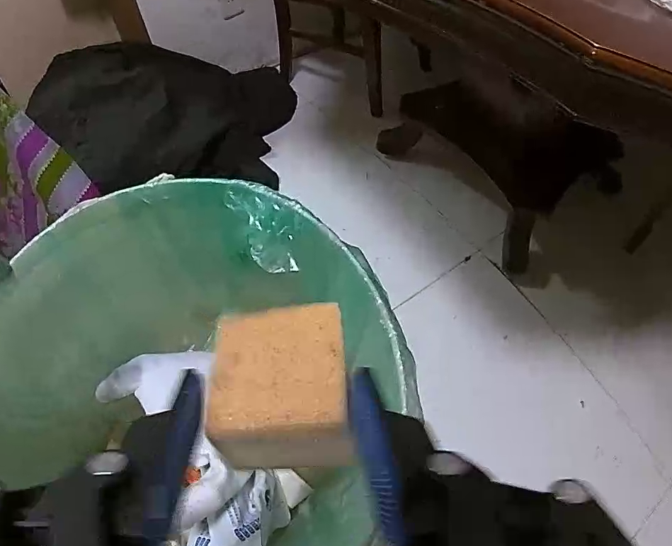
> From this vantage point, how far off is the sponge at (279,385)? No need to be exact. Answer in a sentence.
Its depth is about 108 mm.
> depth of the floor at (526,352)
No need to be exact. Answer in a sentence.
The depth is 884 mm.
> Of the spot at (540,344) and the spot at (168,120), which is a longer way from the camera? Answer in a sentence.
The farther one is the spot at (168,120).
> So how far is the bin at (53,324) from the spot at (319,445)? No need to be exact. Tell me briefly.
About 214 mm, straight-line.
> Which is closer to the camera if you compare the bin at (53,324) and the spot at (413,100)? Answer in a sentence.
That would be the bin at (53,324).
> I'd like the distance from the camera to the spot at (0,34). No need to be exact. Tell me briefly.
Maybe 1020 mm.
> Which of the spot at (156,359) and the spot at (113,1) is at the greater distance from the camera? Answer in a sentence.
That's the spot at (113,1).
